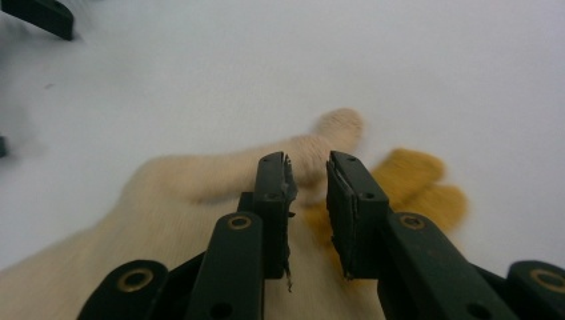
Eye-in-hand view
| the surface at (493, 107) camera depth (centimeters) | 15.6 |
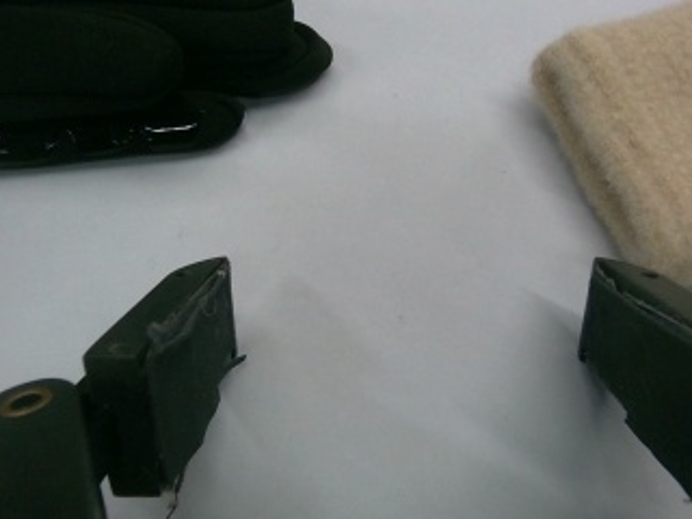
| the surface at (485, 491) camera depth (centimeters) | 9.1 |
